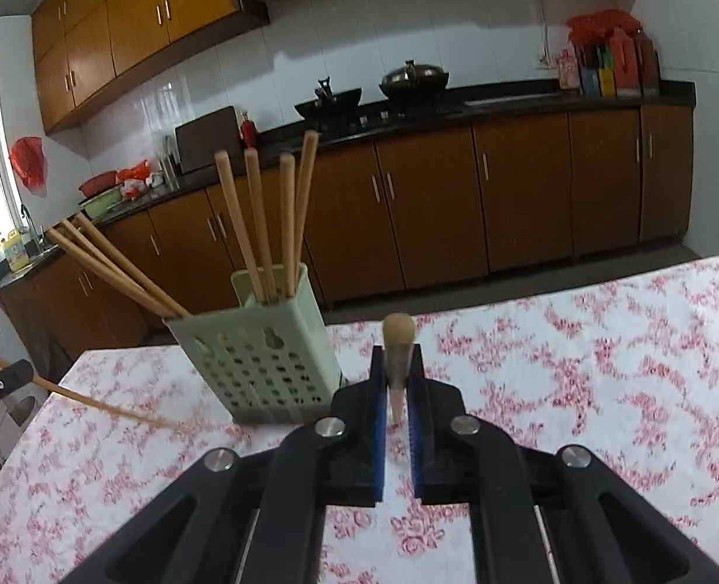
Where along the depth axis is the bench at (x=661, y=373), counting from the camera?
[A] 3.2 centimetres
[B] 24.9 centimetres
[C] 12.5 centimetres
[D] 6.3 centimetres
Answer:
B
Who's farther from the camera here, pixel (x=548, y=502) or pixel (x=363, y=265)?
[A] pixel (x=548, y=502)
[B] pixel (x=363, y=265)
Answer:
B
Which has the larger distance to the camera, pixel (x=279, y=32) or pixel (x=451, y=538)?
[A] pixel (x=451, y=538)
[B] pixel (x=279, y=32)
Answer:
B
